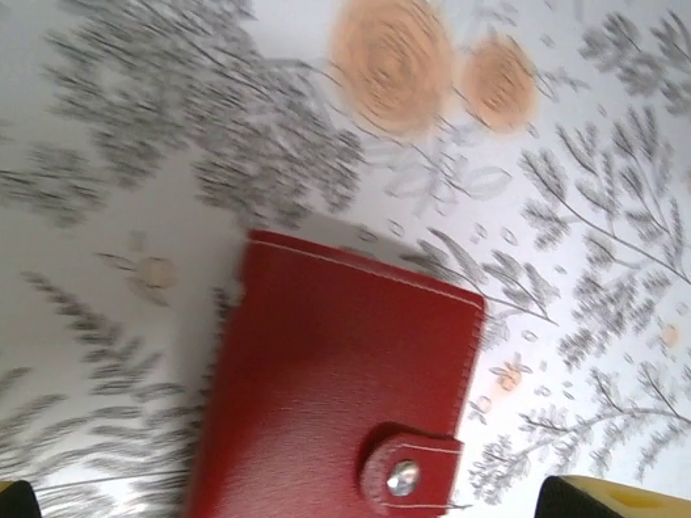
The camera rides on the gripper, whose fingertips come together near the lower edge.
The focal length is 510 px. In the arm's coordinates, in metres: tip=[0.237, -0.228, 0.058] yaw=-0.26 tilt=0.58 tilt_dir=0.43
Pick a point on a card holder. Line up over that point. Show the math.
Card holder: pixel (331, 449)
Going straight down, the gripper lands at: (231, 454)
Gap right in the picture ≈ 0.026 m
Gap up in the picture ≈ -0.003 m
Picture right, in the arm's axes = (cos(yaw), sin(yaw)) = (cos(-0.26), sin(-0.26)) = (0.966, -0.257)
Picture up, in the arm's axes = (-sin(yaw), cos(yaw)) = (0.257, 0.966)
Move = gap right × picture right + gap up × picture up = 0.026 × (0.966, -0.257) + (-0.003) × (0.257, 0.966) = (0.024, -0.010) m
Target = tip + move = (0.237, -0.228) + (0.024, -0.010) = (0.261, -0.238) m
Distance to move = √(0.024² + (-0.010)²) = 0.026 m
Lined up before moving (within 0.02 m)? 0.026 ≥ 0.02, so no
